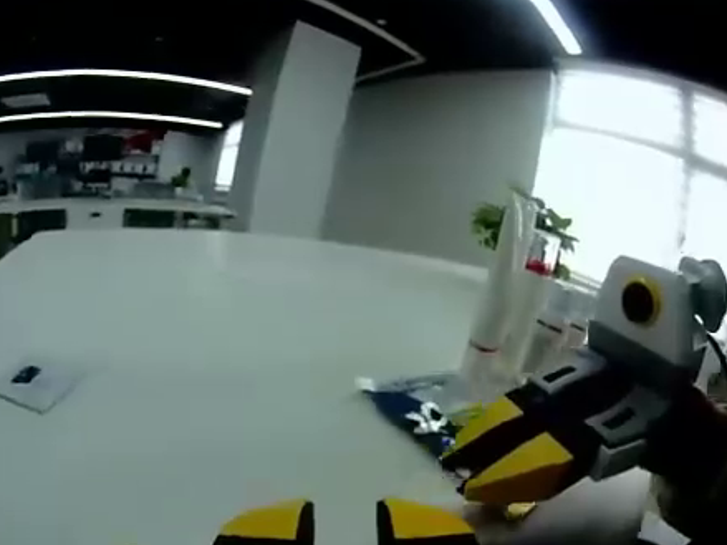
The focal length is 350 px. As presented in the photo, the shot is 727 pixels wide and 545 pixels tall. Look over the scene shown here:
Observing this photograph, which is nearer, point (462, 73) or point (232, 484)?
point (232, 484)

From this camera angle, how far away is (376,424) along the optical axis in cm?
21.6

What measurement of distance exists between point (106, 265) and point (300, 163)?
2.713 metres

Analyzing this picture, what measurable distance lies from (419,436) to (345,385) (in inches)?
2.93

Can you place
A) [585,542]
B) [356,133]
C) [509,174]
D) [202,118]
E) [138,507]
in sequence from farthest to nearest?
[202,118] → [356,133] → [509,174] → [585,542] → [138,507]

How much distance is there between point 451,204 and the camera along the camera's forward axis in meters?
2.958

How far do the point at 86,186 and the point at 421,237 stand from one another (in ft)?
15.045

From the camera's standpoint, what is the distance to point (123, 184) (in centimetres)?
416.2

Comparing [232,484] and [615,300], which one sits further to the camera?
[615,300]

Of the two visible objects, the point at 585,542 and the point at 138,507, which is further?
the point at 585,542

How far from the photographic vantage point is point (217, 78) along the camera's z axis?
4.046 meters

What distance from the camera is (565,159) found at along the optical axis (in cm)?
221.2

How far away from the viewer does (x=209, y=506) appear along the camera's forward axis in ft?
0.383

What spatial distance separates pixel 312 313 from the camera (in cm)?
41.5

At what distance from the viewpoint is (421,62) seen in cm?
316.5

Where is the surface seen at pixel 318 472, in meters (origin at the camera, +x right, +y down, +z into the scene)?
(-0.022, 0.102, 0.158)

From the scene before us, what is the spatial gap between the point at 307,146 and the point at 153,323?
9.640ft

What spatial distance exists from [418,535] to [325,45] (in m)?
3.516

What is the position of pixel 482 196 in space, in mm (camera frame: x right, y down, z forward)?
(965, -647, 2723)

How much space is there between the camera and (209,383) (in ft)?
0.706

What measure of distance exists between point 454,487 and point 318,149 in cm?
315.6

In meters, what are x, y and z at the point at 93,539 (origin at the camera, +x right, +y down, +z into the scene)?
(-0.105, 0.097, 0.075)

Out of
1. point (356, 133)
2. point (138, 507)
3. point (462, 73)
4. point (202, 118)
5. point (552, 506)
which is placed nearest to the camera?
point (138, 507)
